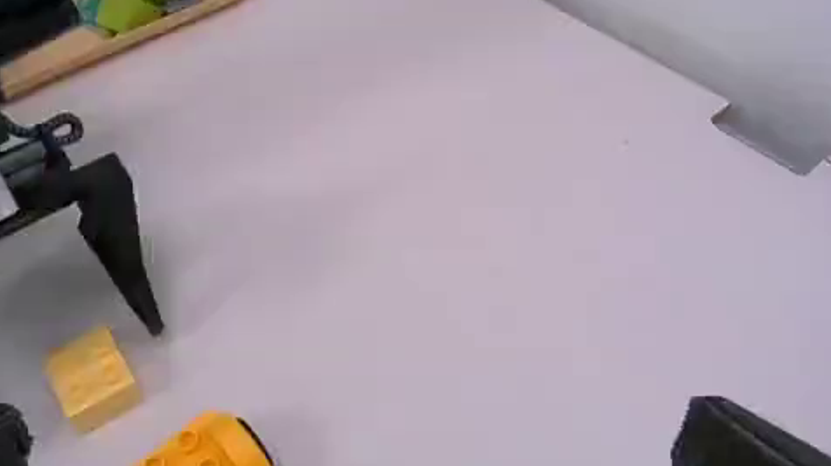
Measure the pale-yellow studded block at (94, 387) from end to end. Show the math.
Actual size ≈ 4.0 cm
Edges: (72, 343), (111, 419)
Size in the image = √((111 − 72)² + (419 − 343)²) = 85 px
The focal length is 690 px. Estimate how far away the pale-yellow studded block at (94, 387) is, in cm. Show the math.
Distance from the camera = focal length × actual size / size in the image = 690 × 4.0 / 85 = 32.5 cm
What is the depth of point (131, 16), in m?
0.51
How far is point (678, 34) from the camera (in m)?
0.50
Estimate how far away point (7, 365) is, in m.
0.34
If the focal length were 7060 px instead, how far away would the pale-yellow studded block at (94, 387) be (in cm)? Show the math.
Distance from the camera = focal length × actual size / size in the image = 7060 × 4.0 / 85 = 332.2 cm
